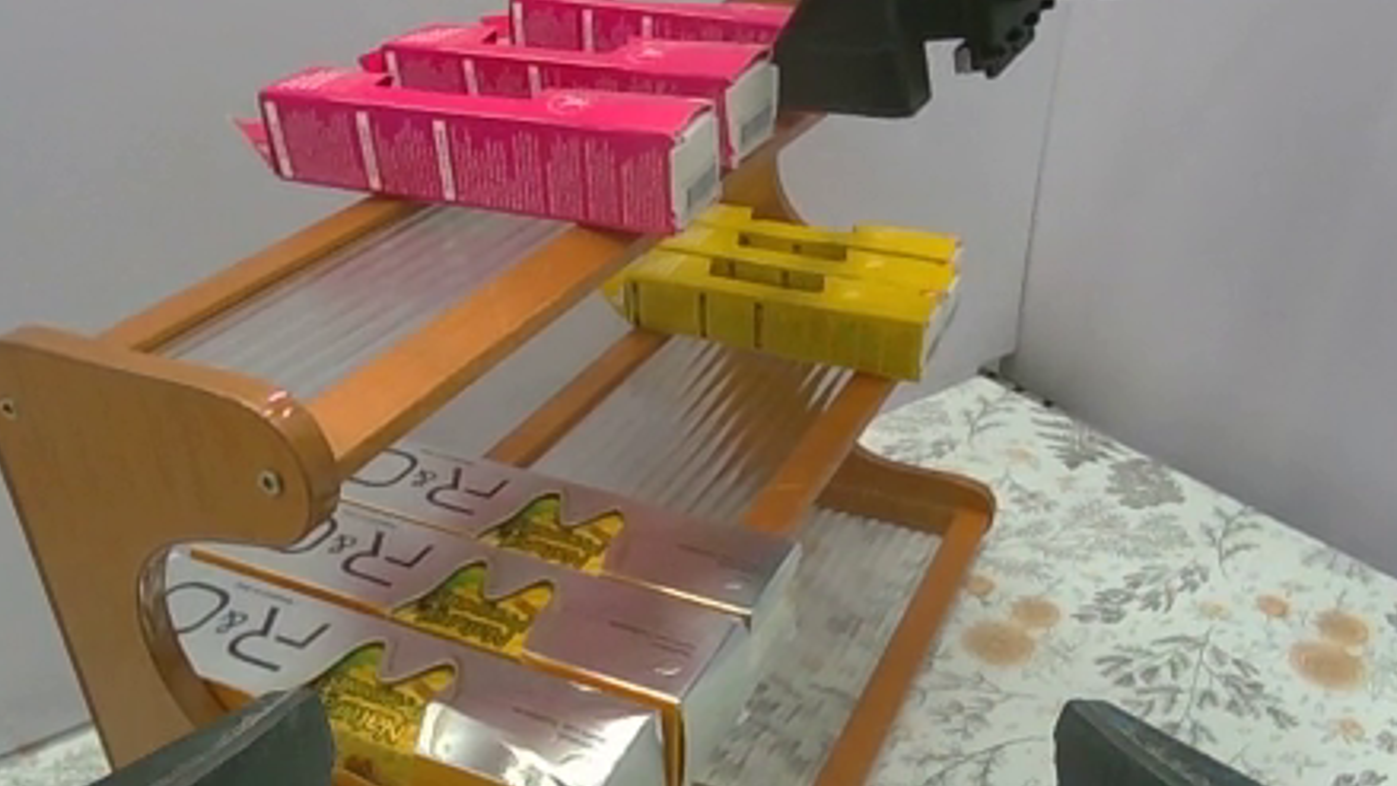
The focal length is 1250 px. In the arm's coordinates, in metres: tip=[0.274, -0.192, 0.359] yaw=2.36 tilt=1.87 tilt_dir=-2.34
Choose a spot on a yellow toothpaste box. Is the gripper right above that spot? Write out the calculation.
Yellow toothpaste box: pixel (517, 755)
Spot straight below the gripper: below the image
Error right in the image ≈ -0.048 m
Error up in the image ≈ 0.144 m
Image right, in the arm's axes = (cos(yaw), sin(yaw)) = (cos(2.36), sin(2.36)) = (-0.710, 0.704)
Image up, in the arm's axes = (-sin(yaw), cos(yaw)) = (-0.704, -0.710)
Move = error right × image right + error up × image up = -0.048 × (-0.710, 0.704) + 0.144 × (-0.704, -0.710) = (-0.067, -0.136) m
Target = tip + move = (0.274, -0.192) + (-0.067, -0.136) = (0.207, -0.328) m
Distance to move = √((-0.067)² + (-0.136)²) = 0.152 m
Lined up (within 0.02 m)? 0.152 ≥ 0.02, so no
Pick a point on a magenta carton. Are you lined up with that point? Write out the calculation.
Magenta carton: pixel (622, 163)
Spot straight below the gripper: below the image
Error right in the image ≈ -0.026 m
Error up in the image ≈ 0.283 m
Image right, in the arm's axes = (cos(yaw), sin(yaw)) = (cos(2.36), sin(2.36)) = (-0.710, 0.704)
Image up, in the arm's axes = (-sin(yaw), cos(yaw)) = (-0.704, -0.710)
Move = error right × image right + error up × image up = -0.026 × (-0.710, 0.704) + 0.283 × (-0.704, -0.710) = (-0.181, -0.219) m
Target = tip + move = (0.274, -0.192) + (-0.181, -0.219) = (0.093, -0.411) m
Distance to move = √((-0.181)² + (-0.219)²) = 0.284 m
Lined up (within 0.02 m)? 0.284 ≥ 0.02, so no
